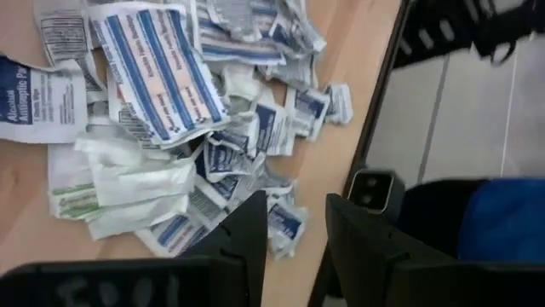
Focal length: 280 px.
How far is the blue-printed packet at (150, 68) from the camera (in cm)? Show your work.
Real span ≈ 5.1 cm
Endpoints: (117, 83), (193, 51)
Apparent span = √((193 - 117)² + (83 - 51)²) = 82 px
Distance = focal length × real span / apparent span = 280 × 5.1 / 82 = 17.4 cm
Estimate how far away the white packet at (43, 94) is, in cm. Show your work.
Real span ≈ 4.0 cm
Endpoints: (43, 68), (43, 142)
Apparent span = 142 - 68 = 74 px
Distance = focal length × real span / apparent span = 280 × 4.0 / 74 = 15.1 cm
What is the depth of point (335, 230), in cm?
9.4
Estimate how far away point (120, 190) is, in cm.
15.8
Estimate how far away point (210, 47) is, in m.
0.20
